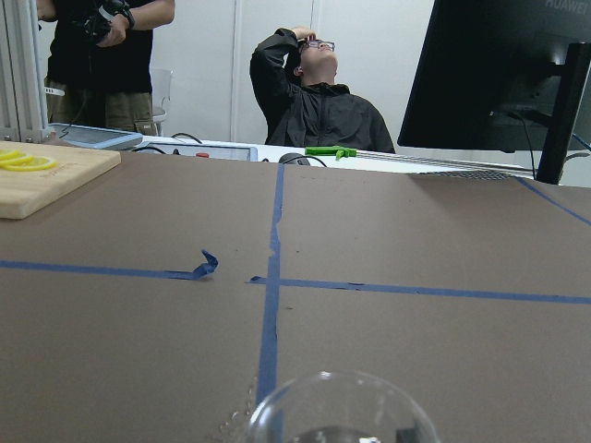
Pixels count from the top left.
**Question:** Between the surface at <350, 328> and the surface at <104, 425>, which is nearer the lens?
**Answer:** The surface at <104, 425>

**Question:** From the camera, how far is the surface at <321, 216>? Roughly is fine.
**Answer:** 49 cm

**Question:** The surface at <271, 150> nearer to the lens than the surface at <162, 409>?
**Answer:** No

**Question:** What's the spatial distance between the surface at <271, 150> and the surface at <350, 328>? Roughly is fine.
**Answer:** 107 cm

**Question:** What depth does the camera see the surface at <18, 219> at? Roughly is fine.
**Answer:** 40 cm

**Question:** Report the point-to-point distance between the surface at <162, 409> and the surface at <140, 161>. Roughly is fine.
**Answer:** 49 cm

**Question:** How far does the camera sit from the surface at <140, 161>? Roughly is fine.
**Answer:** 64 cm

